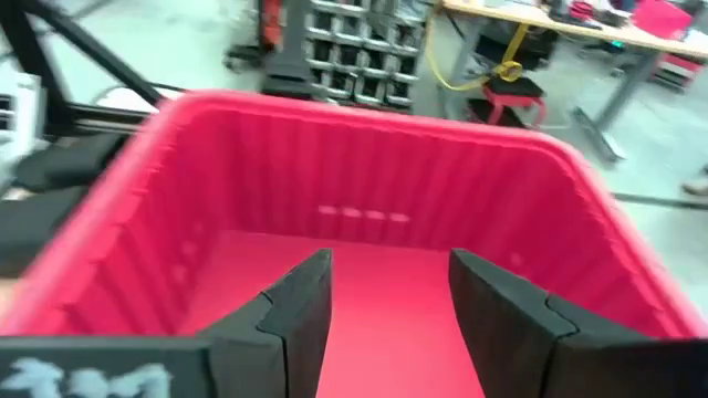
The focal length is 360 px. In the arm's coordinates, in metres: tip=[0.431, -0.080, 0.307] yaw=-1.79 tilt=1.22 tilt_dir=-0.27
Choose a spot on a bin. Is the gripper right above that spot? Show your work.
Bin: at (254, 178)
Where the gripper would land: below the picture
Gap right in the picture: about -0.105 m
Gap up in the picture: about 0.270 m
Picture right, in the arm's axes = (cos(yaw), sin(yaw)) = (cos(-1.79), sin(-1.79)) = (-0.217, -0.976)
Picture up, in the arm's axes = (-sin(yaw), cos(yaw)) = (0.976, -0.217)
Move = gap right * picture right + gap up * picture up = -0.105 * (-0.217, -0.976) + 0.270 * (0.976, -0.217) = (0.286, 0.044) m
Target = tip + move = (0.431, -0.080) + (0.286, 0.044) = (0.717, -0.036) m
Length of the move = sqrt(0.286^2 + 0.044^2) = 0.289 m
Lined up (within 0.02 m)? 0.289 >= 0.02, so no
